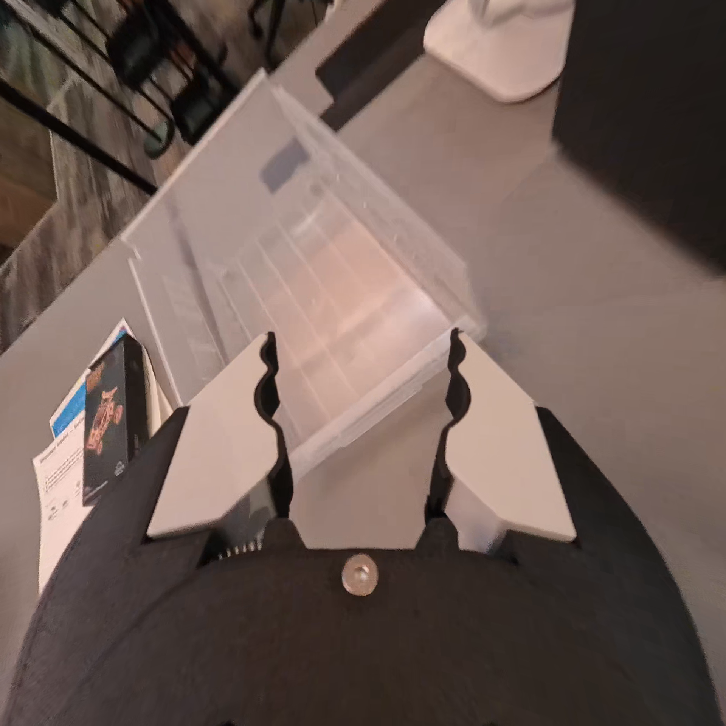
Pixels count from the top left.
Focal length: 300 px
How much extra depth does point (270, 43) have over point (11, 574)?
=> 39.6 in.
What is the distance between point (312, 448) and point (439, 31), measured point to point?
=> 17.4 in.
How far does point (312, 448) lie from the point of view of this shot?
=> 8.9 in.
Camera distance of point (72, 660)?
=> 1.7 in.
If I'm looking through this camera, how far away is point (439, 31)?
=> 12.7 in.
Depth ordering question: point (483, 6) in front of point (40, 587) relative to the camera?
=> Yes.
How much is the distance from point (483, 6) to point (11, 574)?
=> 35.9 in.
